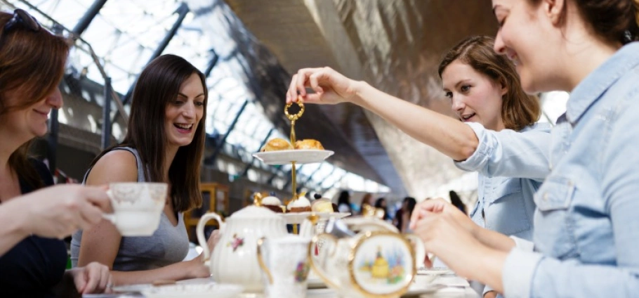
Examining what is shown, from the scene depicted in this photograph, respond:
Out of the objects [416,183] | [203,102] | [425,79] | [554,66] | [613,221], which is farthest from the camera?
[416,183]

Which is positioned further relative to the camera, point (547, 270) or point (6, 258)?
point (6, 258)

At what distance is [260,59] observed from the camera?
9297mm

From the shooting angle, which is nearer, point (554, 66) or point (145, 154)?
point (554, 66)

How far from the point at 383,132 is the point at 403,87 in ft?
8.00

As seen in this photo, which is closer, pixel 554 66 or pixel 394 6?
pixel 554 66

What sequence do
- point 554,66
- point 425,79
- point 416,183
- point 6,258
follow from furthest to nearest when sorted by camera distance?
point 416,183
point 425,79
point 6,258
point 554,66

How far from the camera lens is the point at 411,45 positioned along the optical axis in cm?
783

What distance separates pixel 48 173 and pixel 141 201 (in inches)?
45.9

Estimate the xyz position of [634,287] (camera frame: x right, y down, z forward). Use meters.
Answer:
(0.50, 0.22, 0.97)

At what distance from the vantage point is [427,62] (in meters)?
8.55

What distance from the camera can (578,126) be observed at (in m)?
1.18

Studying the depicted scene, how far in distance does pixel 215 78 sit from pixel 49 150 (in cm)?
955

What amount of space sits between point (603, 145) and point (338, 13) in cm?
538

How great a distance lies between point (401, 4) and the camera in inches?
253

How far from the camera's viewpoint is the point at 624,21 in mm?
1211

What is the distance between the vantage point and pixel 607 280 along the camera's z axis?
1.00 m

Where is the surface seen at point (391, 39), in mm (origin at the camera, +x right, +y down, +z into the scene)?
(890, -1359, 7500)

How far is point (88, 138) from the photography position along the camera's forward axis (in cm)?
792

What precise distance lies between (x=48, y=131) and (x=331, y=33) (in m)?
3.04

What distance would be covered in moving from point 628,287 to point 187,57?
45.3ft

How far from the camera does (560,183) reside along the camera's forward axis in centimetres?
114

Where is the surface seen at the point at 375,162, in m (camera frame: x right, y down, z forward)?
(1.75, 0.41, 19.02)
